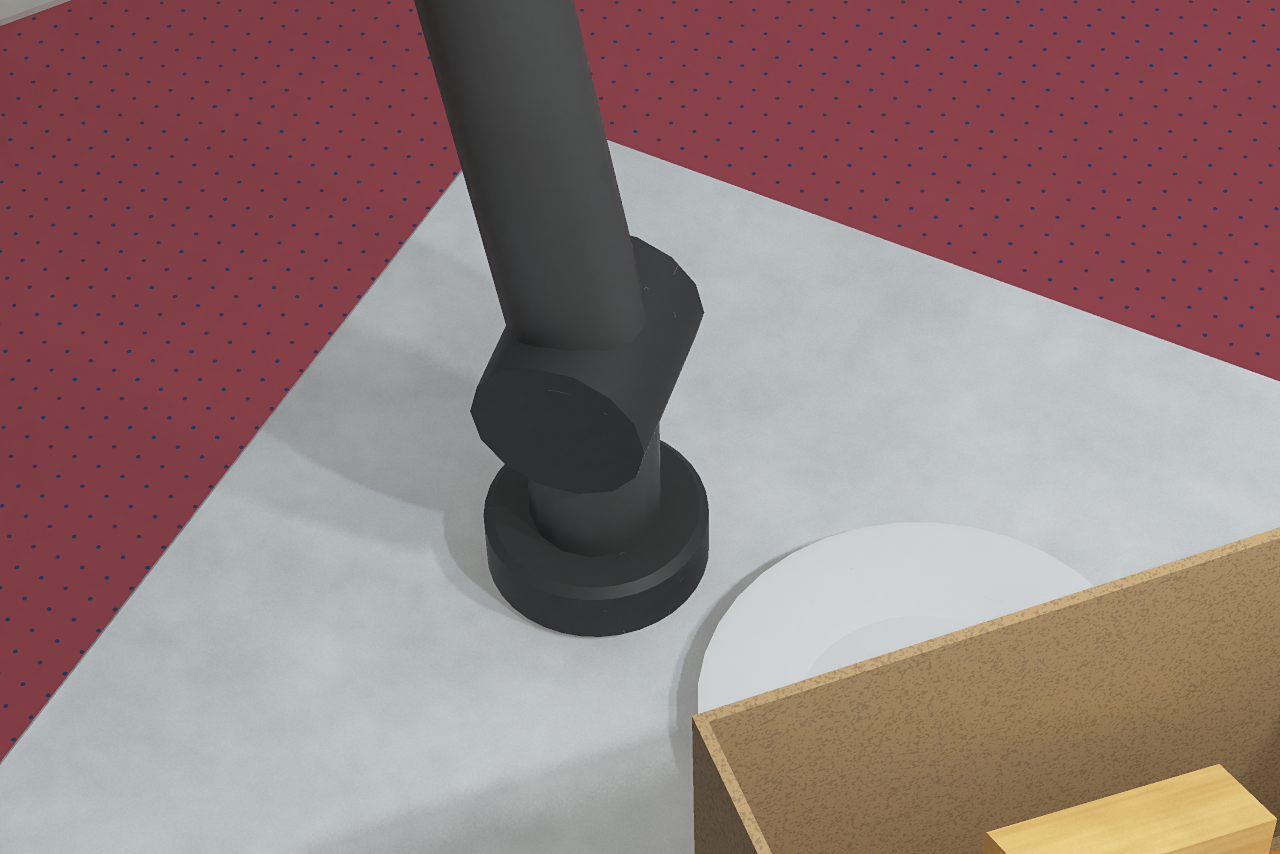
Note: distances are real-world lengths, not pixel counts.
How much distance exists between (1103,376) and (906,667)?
41.0cm

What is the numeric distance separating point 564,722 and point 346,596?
0.12 m

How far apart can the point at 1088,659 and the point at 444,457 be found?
1.356ft

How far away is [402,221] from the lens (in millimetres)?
2982

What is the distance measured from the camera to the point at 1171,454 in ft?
5.34

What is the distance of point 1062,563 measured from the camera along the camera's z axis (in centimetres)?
156.5

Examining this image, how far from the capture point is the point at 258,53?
10.241 ft

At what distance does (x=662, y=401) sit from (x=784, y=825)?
221mm

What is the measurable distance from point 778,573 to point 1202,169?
5.000 ft

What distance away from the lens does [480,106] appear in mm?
1354

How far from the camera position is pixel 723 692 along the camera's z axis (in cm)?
152.6

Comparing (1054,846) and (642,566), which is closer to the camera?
(1054,846)

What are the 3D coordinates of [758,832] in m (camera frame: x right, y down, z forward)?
(0.042, 0.144, 1.233)

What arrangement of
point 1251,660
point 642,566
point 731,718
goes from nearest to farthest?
point 731,718 < point 1251,660 < point 642,566

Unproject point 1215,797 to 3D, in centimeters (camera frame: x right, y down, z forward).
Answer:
(22.4, 14.4, 135.3)

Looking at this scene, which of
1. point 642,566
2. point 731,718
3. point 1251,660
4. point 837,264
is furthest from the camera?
point 837,264

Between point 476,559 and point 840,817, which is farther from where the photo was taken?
point 476,559

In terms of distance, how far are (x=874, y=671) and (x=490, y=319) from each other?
46.5 cm

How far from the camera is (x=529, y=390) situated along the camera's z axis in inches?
57.30

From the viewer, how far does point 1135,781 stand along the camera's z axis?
1.41 metres

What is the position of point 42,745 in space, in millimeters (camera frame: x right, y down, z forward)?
(-264, 141, 1535)

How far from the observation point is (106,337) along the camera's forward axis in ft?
9.52

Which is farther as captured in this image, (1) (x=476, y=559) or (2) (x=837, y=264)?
(2) (x=837, y=264)
